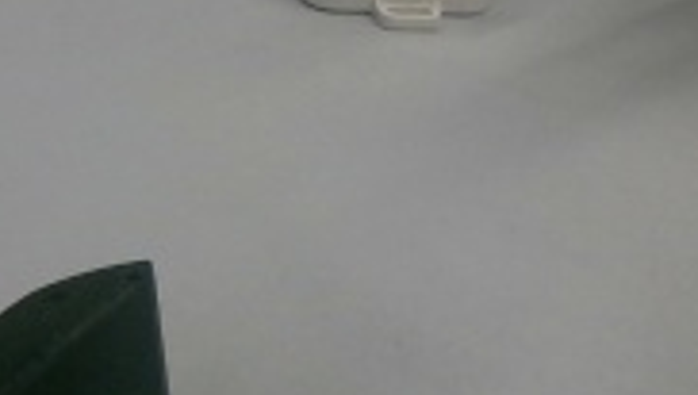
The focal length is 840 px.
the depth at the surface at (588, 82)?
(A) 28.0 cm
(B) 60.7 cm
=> (A)
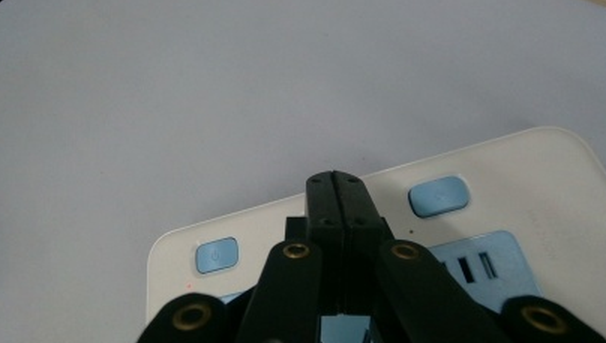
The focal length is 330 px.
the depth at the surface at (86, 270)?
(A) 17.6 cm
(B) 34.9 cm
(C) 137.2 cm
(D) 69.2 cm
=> (A)
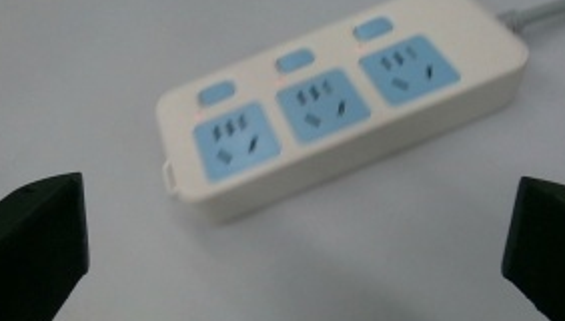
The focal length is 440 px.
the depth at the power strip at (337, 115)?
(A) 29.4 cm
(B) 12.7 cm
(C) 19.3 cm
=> (C)
